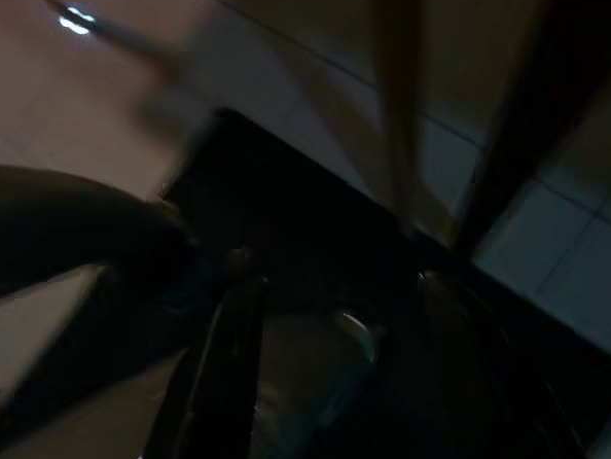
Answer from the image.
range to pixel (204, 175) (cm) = 88
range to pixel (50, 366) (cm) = 84
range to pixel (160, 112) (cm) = 97
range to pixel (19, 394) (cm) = 85
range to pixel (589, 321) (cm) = 62
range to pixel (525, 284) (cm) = 66
